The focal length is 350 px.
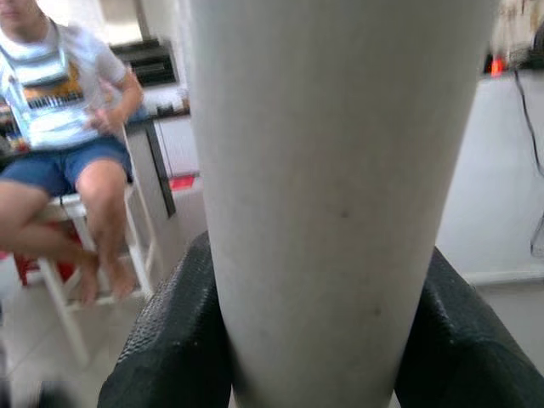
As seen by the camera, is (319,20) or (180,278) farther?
(180,278)

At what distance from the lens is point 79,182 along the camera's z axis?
1088 mm

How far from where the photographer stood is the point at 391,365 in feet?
0.203

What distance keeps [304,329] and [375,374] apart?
18 mm

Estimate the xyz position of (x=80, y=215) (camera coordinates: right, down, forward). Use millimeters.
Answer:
(-626, 44, 1111)

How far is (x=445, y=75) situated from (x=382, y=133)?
0.012m

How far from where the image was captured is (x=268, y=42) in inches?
1.79

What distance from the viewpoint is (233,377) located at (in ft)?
0.218

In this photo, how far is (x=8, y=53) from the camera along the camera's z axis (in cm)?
106.2

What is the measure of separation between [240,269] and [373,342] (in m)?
0.025

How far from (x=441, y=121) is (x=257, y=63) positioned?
1.10 inches

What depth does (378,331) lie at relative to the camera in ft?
0.183

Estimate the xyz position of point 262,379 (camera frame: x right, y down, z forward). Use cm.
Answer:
(-0.2, 3.2, 6.1)

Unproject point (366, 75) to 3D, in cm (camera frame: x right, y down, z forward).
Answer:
(1.2, -1.7, 4.6)

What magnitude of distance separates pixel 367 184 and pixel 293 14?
2.5 centimetres

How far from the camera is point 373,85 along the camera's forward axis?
0.151 ft

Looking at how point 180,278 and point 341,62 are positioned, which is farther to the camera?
point 180,278

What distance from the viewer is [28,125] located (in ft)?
3.830

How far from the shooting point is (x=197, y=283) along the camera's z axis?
6.3 centimetres
